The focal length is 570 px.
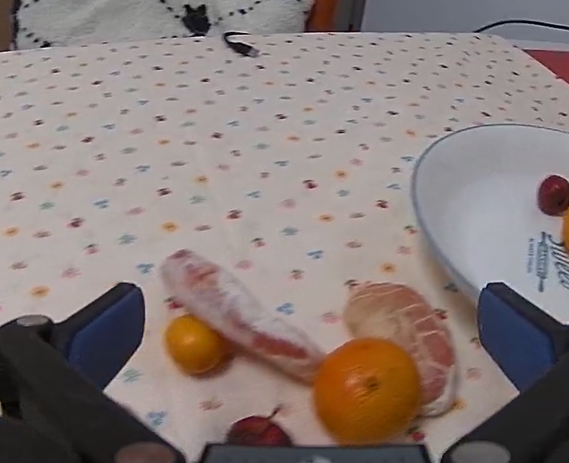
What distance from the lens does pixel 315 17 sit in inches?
33.04

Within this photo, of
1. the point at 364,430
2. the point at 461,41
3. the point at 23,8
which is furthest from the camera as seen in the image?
the point at 23,8

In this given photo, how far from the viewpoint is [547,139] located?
354mm

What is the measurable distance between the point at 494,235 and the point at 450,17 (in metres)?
1.287

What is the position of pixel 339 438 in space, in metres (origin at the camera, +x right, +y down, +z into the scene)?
(0.020, 0.078, 0.205)

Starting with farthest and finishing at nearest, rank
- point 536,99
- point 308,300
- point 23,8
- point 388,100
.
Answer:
point 23,8
point 536,99
point 388,100
point 308,300

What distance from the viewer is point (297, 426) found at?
221 mm

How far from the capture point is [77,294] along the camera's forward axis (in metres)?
0.261

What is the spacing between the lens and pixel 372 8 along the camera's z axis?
180.1 cm

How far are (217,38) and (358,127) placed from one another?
0.193 meters

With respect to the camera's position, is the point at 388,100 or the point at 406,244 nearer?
the point at 406,244

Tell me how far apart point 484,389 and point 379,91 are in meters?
0.290

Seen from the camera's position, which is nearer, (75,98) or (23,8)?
(75,98)

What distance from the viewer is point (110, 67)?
1.478ft

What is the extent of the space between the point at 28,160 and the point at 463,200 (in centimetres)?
27.1

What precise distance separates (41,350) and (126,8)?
2.588 ft

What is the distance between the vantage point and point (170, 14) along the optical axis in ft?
2.602

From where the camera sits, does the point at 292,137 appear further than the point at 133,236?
Yes

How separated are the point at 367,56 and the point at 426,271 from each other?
0.290 m

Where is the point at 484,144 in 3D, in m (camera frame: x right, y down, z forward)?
(0.127, -0.053, 0.345)

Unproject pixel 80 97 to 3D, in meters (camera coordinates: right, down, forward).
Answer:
(-0.157, -0.098, 0.408)

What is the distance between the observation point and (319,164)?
0.367 metres

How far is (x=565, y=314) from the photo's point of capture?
0.273 m
